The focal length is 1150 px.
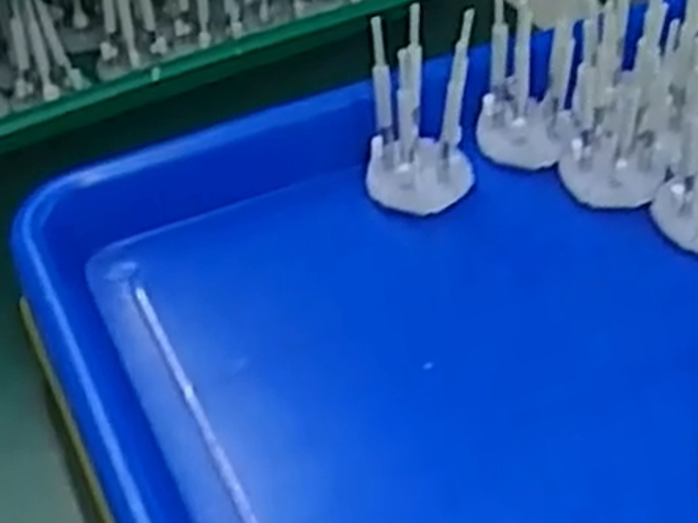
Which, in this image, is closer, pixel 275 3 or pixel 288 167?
pixel 288 167

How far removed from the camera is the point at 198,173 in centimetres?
42.5

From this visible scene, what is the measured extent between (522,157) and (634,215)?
0.159ft

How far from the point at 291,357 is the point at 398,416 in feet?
0.139

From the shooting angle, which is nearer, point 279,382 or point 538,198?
point 279,382

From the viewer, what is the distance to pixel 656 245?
0.411 metres

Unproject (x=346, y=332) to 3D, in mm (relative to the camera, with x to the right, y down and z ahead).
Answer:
(-1, 24, 391)

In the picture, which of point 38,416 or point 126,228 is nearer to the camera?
point 126,228

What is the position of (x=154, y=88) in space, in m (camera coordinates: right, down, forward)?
(-0.091, -0.081, 0.538)

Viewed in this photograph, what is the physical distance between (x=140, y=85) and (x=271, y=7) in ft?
0.293

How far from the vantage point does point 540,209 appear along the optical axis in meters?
0.426

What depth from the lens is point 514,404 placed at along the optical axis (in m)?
0.365

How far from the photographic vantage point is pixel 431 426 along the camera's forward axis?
0.363 meters

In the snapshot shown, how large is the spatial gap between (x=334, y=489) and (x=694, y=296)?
0.144 meters

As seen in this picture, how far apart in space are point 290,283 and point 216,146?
5.9 cm

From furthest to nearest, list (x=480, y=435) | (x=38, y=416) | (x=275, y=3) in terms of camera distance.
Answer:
(x=38, y=416) > (x=275, y=3) > (x=480, y=435)

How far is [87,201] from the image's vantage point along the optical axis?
1.341 ft

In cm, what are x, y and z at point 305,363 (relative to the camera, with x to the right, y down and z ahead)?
(-1.4, 3.4, 38.0)

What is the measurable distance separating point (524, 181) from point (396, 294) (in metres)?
0.074

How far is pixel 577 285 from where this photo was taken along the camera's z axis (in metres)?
0.396

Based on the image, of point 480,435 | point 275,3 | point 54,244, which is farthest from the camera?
point 275,3

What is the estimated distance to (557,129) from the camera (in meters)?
0.434

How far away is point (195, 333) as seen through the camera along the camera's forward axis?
1.299 ft
